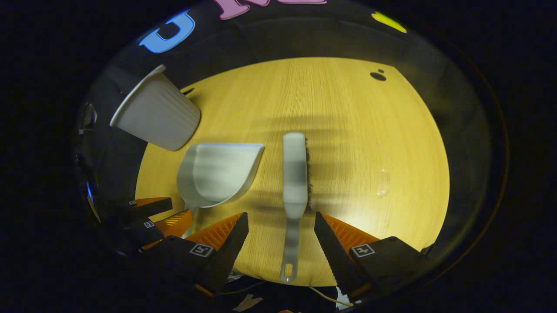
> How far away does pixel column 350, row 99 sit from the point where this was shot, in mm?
Depth: 248 mm.
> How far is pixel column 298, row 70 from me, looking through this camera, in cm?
It's roughly 31.5 cm from the lens.
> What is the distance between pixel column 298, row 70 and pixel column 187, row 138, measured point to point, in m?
Looks like 0.372 m.
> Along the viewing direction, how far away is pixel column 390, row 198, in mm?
Depth: 172 mm.
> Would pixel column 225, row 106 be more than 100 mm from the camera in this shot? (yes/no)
Yes
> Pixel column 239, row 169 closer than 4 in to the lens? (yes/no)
No
